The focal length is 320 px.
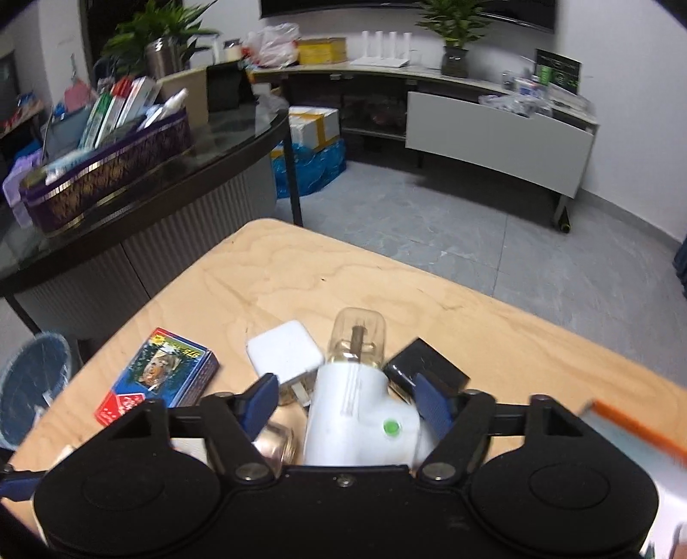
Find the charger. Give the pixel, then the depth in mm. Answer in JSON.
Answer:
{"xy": [285, 351], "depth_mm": 192}

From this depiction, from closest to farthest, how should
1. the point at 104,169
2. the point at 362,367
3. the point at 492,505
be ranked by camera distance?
the point at 492,505 → the point at 362,367 → the point at 104,169

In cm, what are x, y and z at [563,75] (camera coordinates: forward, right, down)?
(78.6, 84.4, -88.2)

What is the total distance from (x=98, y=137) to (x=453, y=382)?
1.928ft

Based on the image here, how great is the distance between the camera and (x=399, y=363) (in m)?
0.192

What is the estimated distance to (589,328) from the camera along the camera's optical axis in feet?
2.323

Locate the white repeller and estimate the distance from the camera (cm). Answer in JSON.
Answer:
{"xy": [356, 413], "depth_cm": 14.2}

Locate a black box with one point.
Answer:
[424, 367]

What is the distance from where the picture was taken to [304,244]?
312mm

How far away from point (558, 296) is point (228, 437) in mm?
974

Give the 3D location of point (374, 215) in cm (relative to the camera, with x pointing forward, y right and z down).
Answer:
(105.1, 9.5, -29.2)

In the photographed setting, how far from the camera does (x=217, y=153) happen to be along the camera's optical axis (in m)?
0.358

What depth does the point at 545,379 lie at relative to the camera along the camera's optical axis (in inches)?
7.84

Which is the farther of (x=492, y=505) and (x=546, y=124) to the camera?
(x=546, y=124)

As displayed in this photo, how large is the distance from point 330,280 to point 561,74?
1.318 meters

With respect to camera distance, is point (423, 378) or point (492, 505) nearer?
point (492, 505)

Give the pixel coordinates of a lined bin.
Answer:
(31, 382)

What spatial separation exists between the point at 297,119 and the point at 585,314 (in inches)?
45.10

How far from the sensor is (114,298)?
0.382m

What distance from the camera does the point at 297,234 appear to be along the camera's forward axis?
323 millimetres

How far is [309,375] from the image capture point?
187 millimetres
